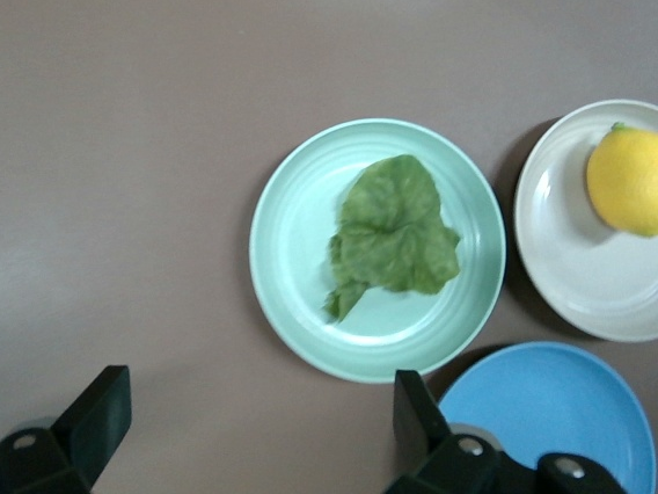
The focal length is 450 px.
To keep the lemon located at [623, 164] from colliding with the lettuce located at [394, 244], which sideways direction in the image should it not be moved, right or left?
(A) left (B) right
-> A
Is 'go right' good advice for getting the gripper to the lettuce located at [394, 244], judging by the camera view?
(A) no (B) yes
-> B
